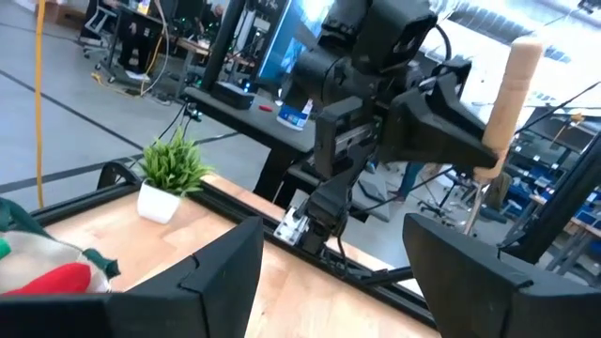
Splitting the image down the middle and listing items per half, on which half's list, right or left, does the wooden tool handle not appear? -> Left.
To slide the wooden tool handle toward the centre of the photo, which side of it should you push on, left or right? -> Right.
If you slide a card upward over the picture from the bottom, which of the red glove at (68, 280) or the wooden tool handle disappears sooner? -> The red glove.
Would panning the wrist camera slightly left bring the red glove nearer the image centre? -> Yes.
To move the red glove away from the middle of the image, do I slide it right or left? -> Left.
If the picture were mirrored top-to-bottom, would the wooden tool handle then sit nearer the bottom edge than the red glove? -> Yes.
